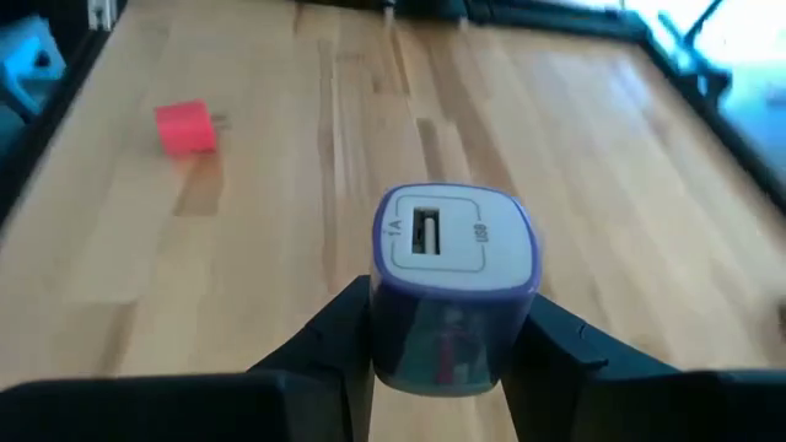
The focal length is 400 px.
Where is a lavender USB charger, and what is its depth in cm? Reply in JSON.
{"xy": [457, 285], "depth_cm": 6.4}
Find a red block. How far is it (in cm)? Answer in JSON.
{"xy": [186, 127], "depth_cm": 32.2}
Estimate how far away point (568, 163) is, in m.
0.435
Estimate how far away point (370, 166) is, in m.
0.375
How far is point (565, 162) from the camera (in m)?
0.435
